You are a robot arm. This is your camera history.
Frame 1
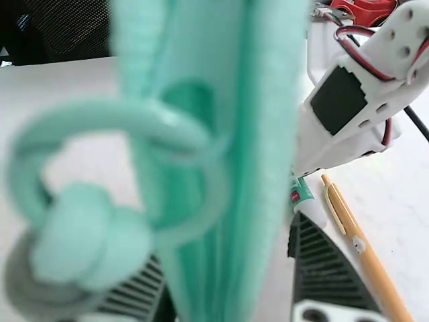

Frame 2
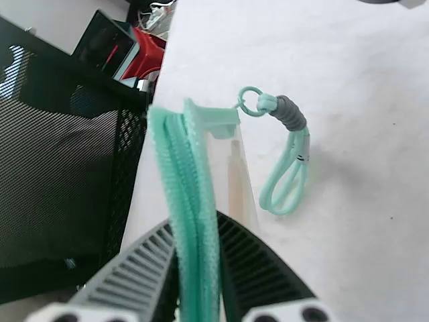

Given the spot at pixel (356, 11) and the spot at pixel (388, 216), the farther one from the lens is the spot at pixel (356, 11).
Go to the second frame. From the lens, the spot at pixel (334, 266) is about 26 centimeters away.
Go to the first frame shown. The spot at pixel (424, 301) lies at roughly 20 centimeters from the camera.
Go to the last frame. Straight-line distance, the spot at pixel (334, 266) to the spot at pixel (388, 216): 6 centimeters.
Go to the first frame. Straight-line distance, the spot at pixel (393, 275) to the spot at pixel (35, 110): 36 centimeters.
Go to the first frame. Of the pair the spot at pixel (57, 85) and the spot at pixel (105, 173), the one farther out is the spot at pixel (57, 85).
